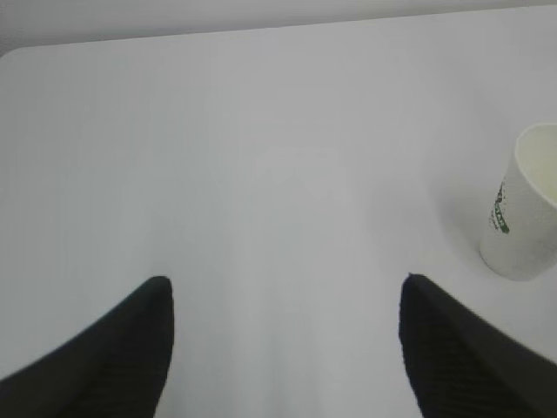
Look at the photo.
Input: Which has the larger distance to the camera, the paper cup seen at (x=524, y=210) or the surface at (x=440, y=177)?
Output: The surface at (x=440, y=177).
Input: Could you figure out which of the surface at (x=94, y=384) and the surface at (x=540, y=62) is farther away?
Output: The surface at (x=540, y=62).
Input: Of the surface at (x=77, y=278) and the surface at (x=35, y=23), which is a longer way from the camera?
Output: The surface at (x=35, y=23).
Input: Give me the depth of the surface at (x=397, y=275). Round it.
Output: 38 cm.
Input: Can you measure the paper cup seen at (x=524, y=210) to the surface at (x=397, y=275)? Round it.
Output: 12 cm.
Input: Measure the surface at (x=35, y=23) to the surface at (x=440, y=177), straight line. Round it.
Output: 59 cm.
